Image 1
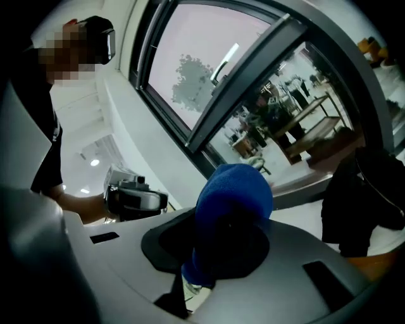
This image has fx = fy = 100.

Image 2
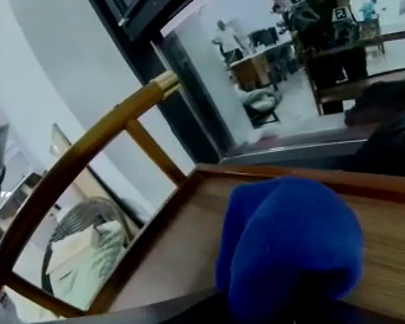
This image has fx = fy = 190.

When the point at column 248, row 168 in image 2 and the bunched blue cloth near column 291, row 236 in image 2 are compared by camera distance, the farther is the point at column 248, row 168 in image 2.
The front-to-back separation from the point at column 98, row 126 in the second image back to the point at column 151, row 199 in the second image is 46.0 cm.
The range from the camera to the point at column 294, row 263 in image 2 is 6.3 cm.
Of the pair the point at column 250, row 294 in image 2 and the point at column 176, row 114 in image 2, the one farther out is the point at column 176, row 114 in image 2.
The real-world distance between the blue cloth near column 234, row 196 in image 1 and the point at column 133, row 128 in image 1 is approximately 75.3 cm.
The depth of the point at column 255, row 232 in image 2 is 7.9 cm.
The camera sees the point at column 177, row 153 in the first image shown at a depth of 63.8 cm.
